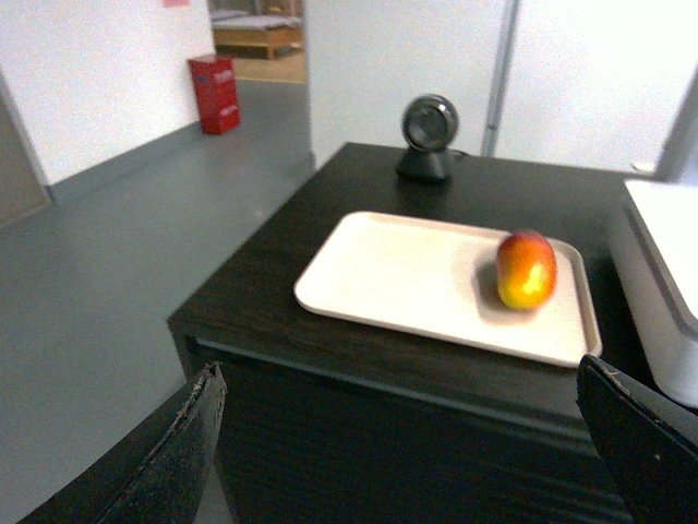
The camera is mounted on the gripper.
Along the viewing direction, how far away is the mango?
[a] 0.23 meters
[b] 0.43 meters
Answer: b
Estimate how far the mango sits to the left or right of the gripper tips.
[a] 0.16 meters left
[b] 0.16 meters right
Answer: b
